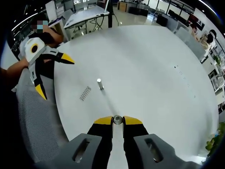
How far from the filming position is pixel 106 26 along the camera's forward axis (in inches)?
80.77

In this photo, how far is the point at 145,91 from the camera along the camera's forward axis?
0.254 m

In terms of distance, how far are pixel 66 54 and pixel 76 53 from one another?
0.577 feet

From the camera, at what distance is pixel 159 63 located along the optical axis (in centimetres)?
31.2

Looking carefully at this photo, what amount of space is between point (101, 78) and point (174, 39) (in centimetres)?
78.1

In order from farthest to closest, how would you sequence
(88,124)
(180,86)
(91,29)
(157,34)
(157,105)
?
(91,29), (157,34), (180,86), (157,105), (88,124)

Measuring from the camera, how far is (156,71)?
290 millimetres

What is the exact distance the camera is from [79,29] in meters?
1.759

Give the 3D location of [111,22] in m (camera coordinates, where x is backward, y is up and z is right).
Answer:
(-0.499, 0.528, -0.018)

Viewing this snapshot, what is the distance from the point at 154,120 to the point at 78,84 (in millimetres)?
299

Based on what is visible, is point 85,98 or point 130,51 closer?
point 85,98

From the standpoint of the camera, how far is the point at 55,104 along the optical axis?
24.6 cm

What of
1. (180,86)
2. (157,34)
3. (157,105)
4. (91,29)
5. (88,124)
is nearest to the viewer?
(88,124)

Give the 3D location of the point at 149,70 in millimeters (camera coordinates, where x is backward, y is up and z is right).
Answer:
(-294, 61, 155)

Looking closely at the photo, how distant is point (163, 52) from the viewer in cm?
35.4

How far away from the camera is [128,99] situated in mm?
244

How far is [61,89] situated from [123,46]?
35.4 cm

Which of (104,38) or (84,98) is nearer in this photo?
(84,98)

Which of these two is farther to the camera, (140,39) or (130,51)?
(140,39)

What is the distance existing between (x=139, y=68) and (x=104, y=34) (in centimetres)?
33.4

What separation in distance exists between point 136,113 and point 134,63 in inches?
7.89

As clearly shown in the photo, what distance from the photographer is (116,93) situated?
0.828ft

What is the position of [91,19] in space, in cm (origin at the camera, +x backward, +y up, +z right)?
(-211.0, 253.4, -84.0)
